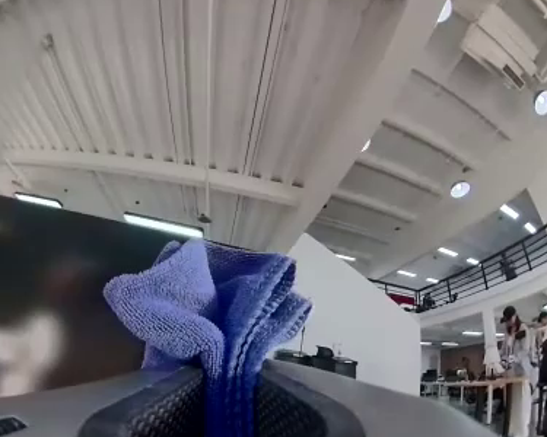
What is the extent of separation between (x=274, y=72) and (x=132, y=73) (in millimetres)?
1174

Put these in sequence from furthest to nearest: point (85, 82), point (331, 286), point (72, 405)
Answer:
point (331, 286) → point (85, 82) → point (72, 405)

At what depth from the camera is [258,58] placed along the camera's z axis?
1.462 meters

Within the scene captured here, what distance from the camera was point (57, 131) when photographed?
1.821m

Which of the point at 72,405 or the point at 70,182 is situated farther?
the point at 70,182

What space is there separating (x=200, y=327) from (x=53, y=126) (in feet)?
10.607

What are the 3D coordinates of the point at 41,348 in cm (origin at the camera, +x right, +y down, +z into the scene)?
(-13.6, 7.6, 7.1)

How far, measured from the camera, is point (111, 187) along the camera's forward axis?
2701 millimetres

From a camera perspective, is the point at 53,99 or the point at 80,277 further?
the point at 53,99

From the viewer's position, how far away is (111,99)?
1636 millimetres

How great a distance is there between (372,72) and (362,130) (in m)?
0.416

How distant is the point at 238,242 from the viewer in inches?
146.57

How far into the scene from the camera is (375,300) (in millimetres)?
4397

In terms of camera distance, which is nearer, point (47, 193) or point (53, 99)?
point (53, 99)

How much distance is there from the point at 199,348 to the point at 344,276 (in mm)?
4715

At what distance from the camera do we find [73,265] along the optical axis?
0.107 metres

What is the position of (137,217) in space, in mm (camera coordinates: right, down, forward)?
(-1879, -51, 2705)

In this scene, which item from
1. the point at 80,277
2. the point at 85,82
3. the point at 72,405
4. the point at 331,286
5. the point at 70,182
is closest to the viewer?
the point at 72,405

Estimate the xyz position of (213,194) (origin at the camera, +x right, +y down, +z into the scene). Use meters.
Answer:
(-0.753, -0.319, 2.743)

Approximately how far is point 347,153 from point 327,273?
296.6 centimetres

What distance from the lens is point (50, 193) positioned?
9.187 ft

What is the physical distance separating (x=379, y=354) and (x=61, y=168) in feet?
20.994

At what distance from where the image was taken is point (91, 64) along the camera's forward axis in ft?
4.345
